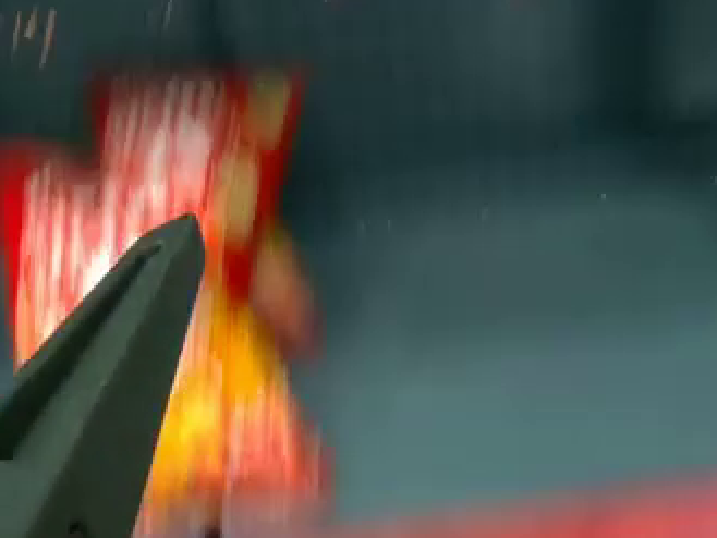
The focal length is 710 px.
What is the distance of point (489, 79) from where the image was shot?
0.461 meters

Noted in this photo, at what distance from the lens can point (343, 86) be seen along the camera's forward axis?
45.7 centimetres

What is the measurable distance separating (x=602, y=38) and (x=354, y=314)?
240 millimetres

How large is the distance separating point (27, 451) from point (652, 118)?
19.12 inches

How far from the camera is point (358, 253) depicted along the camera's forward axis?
49.0 centimetres

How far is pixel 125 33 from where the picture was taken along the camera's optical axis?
43.9cm

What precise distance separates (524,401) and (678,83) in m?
0.267

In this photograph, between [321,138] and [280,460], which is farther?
[321,138]

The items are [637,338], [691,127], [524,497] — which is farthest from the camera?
[691,127]

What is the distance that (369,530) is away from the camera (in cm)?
29.6

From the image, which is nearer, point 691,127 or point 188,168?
point 188,168

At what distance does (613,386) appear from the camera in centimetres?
34.9

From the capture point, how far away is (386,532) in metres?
0.293

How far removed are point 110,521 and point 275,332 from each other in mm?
305

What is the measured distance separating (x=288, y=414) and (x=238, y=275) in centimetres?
7.3

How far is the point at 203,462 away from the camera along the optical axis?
0.954ft

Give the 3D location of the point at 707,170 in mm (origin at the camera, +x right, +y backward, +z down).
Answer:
(250, -494, -70)

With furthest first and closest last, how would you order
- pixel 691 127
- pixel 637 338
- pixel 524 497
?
pixel 691 127
pixel 637 338
pixel 524 497

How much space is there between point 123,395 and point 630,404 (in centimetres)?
29.6

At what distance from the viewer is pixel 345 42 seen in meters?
0.444

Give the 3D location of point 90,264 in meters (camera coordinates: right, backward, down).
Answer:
(-0.115, -0.323, -0.001)

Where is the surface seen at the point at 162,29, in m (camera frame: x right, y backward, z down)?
(-0.115, -0.438, -0.141)

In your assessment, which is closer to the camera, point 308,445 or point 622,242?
point 308,445
